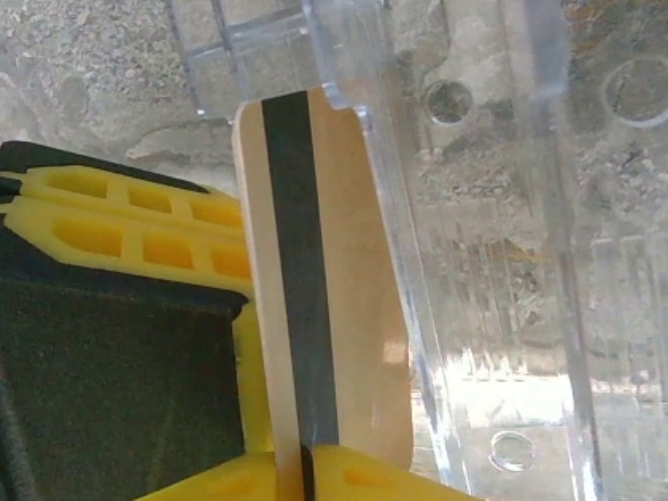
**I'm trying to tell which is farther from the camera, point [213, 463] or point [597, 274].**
point [597, 274]

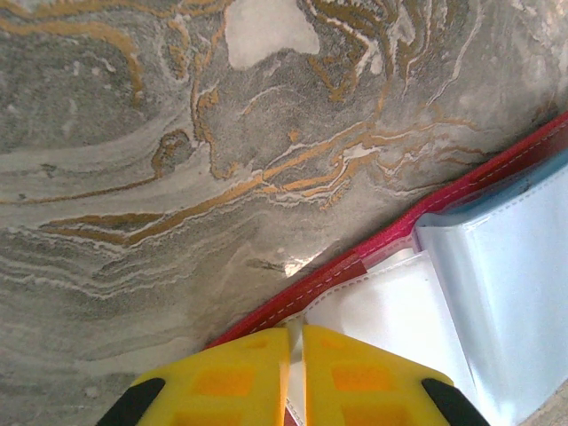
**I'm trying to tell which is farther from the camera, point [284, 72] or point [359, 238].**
point [359, 238]

